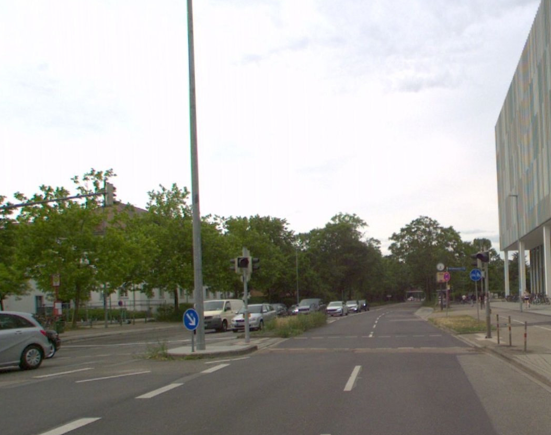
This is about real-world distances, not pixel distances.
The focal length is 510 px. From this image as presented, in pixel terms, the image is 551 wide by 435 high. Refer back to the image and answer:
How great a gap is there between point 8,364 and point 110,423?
316 inches

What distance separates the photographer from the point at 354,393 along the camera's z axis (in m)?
8.01

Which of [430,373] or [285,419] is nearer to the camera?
[285,419]

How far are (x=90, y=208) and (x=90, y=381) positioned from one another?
26.5 metres

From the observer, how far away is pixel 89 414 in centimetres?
790

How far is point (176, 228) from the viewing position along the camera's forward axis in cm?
4762

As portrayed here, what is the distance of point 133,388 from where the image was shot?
10083mm

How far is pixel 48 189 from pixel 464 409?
34.4 m

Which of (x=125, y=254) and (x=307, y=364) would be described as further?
(x=125, y=254)

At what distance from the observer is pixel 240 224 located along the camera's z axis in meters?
64.3

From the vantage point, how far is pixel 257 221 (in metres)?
76.6

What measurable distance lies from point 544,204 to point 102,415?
4557cm

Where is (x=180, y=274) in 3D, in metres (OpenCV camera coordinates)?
(-7.48, 4.99, 46.82)

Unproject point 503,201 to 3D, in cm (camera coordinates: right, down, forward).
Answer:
(3361, -287, 7050)

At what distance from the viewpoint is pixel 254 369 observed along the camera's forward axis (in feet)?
39.0

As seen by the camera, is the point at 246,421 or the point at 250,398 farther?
the point at 250,398

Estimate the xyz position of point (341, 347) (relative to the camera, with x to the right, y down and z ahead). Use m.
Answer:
(2.16, 4.15, 16.28)

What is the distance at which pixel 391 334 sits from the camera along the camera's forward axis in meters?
20.8

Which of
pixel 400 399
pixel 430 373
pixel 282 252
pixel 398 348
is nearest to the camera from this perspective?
pixel 400 399

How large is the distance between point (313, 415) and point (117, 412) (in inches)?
117

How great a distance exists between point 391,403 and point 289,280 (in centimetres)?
6617

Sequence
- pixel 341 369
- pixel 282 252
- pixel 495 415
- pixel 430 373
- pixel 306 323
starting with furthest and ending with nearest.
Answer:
1. pixel 282 252
2. pixel 306 323
3. pixel 341 369
4. pixel 430 373
5. pixel 495 415

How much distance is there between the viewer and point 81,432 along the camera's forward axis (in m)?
6.77
